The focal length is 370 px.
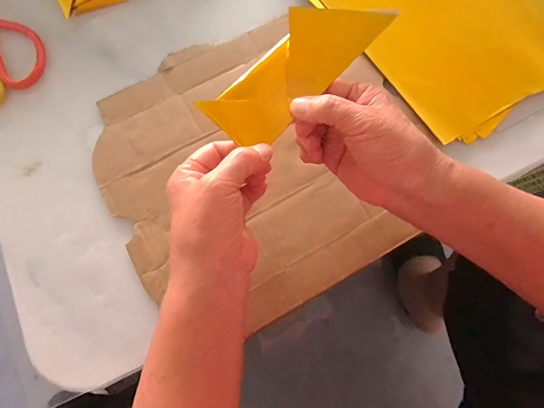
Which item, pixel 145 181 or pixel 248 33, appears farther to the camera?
pixel 248 33

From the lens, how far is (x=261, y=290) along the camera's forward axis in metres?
0.334

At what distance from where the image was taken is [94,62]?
386 millimetres

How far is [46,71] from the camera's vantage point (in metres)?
0.376

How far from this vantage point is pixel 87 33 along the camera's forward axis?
38.9 cm

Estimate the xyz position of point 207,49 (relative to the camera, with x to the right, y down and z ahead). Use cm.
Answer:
(-7.3, -17.3, 39.1)

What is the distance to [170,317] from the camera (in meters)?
0.233

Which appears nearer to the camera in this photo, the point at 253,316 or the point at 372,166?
the point at 372,166

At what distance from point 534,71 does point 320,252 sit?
1.001ft

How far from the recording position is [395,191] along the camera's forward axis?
27.1 cm

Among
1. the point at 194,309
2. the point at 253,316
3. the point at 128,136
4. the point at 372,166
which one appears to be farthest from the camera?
the point at 128,136

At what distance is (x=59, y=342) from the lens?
1.048 feet

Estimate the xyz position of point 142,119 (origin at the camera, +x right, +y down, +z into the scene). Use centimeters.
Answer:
(-13.6, -8.9, 36.8)

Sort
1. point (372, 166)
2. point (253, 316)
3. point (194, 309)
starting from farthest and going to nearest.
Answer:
point (253, 316) > point (372, 166) > point (194, 309)

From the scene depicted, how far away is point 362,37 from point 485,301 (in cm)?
30.6

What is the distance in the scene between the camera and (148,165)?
0.355 m

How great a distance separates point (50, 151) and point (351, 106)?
30.5cm

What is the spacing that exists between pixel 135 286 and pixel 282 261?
136mm

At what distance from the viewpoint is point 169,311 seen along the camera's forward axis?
23.3cm

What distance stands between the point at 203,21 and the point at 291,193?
23.2 centimetres

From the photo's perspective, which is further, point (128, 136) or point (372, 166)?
point (128, 136)

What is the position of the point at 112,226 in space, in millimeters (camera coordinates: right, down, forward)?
(-152, 21, 342)

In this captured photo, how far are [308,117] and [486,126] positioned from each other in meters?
0.223
